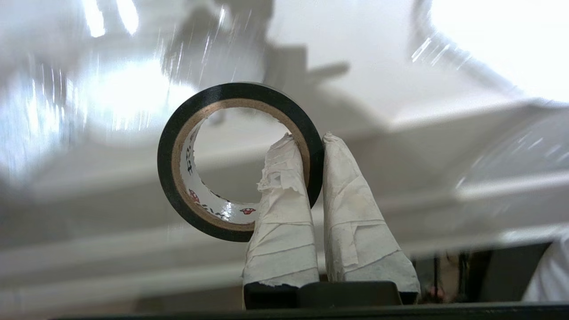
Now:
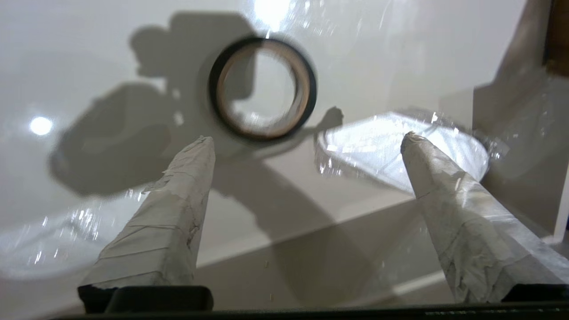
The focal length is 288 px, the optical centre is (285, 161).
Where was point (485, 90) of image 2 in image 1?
out of view
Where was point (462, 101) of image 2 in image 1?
out of view
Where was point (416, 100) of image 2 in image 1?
out of view
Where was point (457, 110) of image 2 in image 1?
out of view
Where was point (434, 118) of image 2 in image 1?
out of view
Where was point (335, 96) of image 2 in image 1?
out of view
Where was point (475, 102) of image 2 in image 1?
out of view
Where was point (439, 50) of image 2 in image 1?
out of view
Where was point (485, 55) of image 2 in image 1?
out of view
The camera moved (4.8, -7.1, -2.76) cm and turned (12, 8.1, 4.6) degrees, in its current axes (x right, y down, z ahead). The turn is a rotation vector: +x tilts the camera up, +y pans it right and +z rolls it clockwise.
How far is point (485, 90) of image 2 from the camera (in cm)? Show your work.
Same point in image 1: out of view, so can't triangulate
Depth ~ 37.8 cm
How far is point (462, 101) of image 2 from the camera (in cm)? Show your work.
Same point in image 1: out of view, so can't triangulate
Depth ~ 38.7 cm
